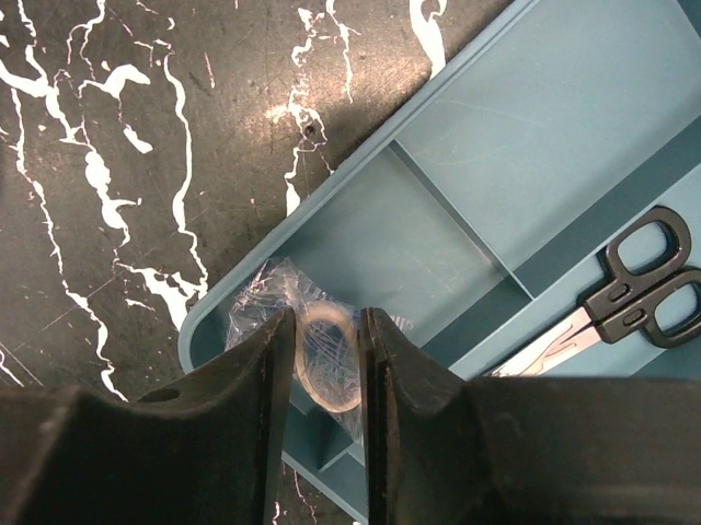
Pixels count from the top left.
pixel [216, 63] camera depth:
147 mm.
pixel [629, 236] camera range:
167 mm.
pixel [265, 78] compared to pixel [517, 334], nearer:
Pixel [265, 78].
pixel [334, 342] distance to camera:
161 mm.
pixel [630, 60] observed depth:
149 mm.
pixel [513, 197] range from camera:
161 mm.
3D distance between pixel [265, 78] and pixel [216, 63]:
17 mm.
